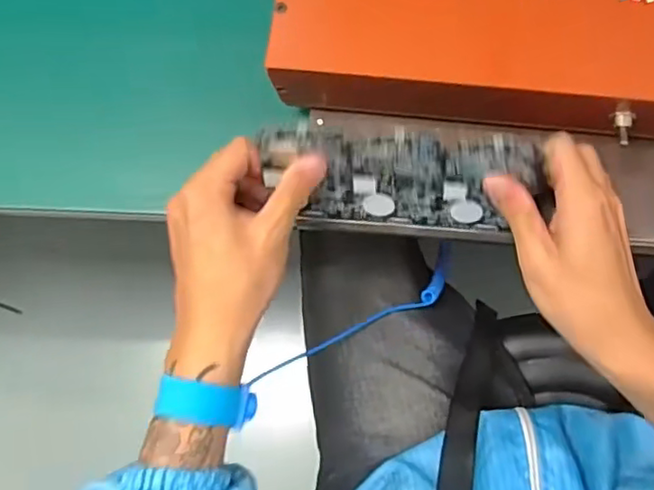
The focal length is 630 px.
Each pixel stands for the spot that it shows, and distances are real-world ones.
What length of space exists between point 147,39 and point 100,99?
0.363 ft

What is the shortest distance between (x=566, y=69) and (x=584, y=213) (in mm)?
93

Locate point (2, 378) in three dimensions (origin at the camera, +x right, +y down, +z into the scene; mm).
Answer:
(-558, 225, 1202)

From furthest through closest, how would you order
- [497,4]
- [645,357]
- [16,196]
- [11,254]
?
[11,254], [16,196], [497,4], [645,357]

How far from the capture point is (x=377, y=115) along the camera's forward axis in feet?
1.40

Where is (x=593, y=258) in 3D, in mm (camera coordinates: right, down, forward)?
(145, 7, 328)

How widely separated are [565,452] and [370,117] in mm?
258

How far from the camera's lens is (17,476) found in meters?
1.18

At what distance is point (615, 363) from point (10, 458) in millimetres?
1122

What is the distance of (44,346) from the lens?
3.963 feet

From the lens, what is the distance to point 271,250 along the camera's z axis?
14.52 inches

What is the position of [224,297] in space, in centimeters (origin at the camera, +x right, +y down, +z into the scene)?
(-5.5, 2.7, 35.9)

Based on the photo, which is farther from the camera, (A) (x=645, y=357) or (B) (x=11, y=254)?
(B) (x=11, y=254)

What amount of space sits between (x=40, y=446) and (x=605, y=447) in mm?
1041

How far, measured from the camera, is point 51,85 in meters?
0.83

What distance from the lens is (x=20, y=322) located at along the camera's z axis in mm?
1196

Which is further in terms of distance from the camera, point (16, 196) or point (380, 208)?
point (16, 196)

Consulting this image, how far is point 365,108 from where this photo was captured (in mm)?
429

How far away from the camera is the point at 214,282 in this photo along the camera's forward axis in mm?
360

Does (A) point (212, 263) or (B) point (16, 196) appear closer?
(A) point (212, 263)

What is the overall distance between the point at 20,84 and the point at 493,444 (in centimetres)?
69.9

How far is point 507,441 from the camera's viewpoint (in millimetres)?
423

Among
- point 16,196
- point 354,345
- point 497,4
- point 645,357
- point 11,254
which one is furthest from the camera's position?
point 11,254
